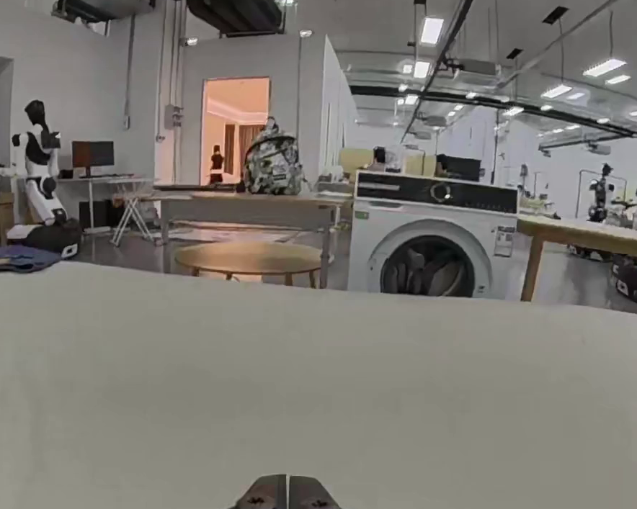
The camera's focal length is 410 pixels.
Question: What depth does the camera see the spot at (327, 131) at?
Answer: 22.4 ft

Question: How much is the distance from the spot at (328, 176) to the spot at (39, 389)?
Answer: 20.6 ft

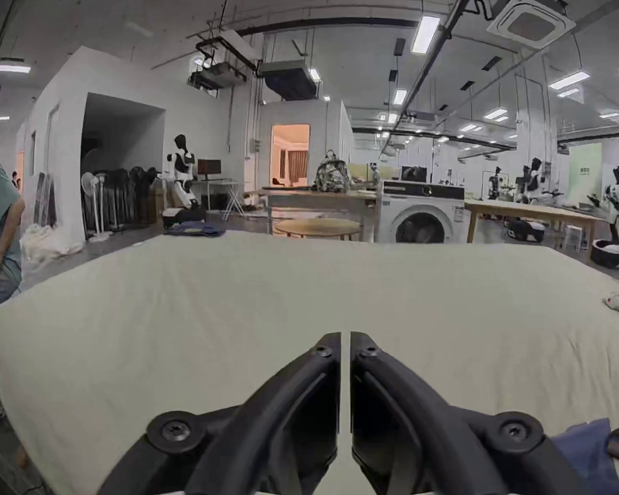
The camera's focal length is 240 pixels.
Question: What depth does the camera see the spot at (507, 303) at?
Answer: 1.5 ft

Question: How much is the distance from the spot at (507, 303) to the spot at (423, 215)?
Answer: 3.6 ft

